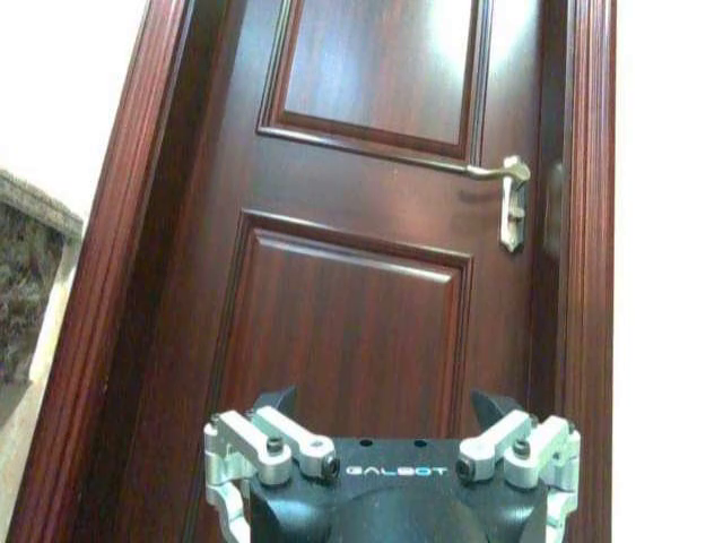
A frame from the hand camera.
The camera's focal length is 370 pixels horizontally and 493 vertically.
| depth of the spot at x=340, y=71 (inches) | 29.5 |
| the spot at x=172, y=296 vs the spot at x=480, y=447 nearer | spot at x=480, y=447 |
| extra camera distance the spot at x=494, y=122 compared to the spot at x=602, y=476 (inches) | 9.0 |
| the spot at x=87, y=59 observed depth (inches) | 25.0 |
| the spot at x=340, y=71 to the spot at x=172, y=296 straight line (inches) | 18.3 |
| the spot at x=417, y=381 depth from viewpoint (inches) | 25.5 |
